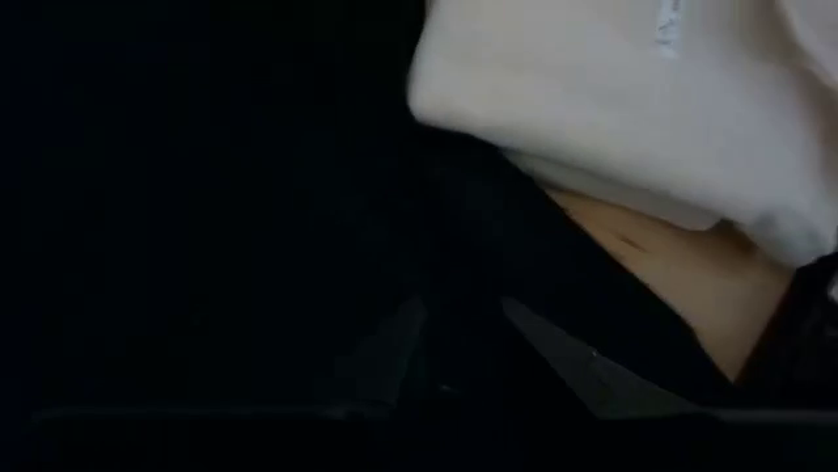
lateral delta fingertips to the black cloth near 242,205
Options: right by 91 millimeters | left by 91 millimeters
left by 91 millimeters
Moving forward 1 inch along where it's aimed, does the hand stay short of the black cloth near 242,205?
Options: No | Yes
Yes
